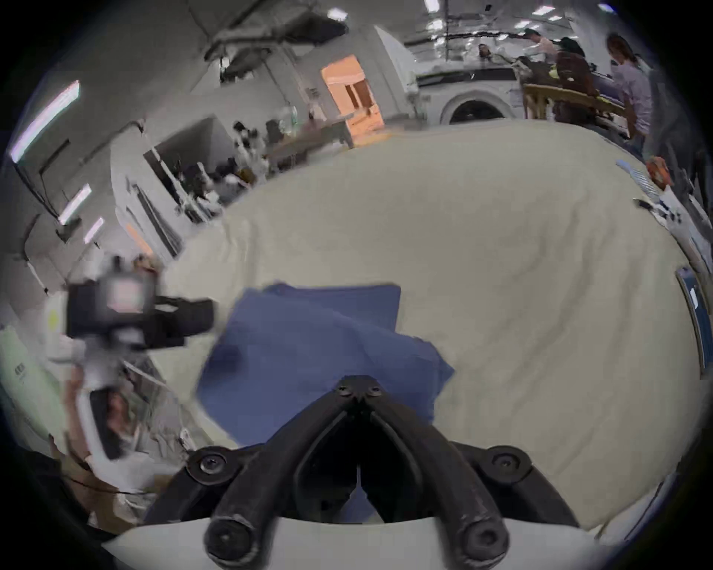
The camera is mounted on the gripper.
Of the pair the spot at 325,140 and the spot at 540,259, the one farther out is the spot at 325,140.
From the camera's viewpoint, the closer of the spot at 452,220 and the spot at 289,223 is the spot at 452,220.
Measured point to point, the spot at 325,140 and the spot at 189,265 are 103.7 centimeters apart.
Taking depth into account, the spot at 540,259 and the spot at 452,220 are 12.1 centimeters apart.
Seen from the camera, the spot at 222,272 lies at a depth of 41.4 centimeters.
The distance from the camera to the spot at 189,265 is 60.1 centimeters.
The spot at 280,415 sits 15.0 centimeters from the camera.
